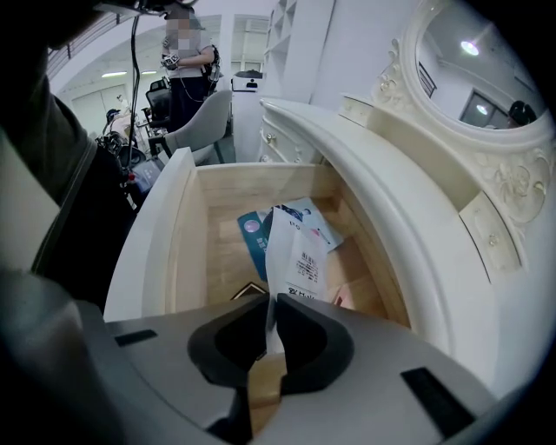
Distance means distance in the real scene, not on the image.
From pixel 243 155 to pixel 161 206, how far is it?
1.228 m

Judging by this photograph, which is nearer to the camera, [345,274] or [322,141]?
[322,141]

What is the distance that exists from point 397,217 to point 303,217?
16.0cm

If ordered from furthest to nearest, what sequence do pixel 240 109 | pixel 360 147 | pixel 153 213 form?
pixel 240 109 > pixel 360 147 > pixel 153 213

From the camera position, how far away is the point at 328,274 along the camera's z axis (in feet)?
0.589

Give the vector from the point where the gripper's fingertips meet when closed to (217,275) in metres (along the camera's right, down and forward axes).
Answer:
(-0.069, 0.007, 0.053)

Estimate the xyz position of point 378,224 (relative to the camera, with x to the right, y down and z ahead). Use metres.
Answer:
(0.084, -0.004, 0.091)

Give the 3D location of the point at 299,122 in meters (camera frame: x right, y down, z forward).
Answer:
(0.043, -0.191, 0.196)

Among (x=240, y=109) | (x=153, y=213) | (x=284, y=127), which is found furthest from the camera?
(x=240, y=109)

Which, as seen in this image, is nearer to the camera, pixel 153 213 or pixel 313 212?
pixel 153 213

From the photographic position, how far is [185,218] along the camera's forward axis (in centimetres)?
11.8

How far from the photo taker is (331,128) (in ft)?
0.551

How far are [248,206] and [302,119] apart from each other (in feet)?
0.607

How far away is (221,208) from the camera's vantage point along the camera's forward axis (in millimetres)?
217

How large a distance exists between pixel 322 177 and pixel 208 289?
25.2cm

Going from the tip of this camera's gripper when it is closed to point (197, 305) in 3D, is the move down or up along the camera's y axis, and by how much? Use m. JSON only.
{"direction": "down", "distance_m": 0.025}

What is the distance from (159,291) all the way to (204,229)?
125 millimetres

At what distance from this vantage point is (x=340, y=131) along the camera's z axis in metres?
0.165

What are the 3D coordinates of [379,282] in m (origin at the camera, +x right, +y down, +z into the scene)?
(0.164, 0.085, 0.167)

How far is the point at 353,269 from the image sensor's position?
187mm

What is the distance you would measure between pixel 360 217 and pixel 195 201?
0.252m

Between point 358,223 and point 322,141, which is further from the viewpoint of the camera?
point 358,223

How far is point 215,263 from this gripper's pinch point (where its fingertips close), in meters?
0.095

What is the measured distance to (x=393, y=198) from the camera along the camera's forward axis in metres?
0.078

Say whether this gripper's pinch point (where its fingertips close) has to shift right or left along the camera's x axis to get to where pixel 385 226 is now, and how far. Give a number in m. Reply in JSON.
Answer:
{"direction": "right", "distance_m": 0.090}

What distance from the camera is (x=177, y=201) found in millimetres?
111

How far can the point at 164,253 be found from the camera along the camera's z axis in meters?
0.078
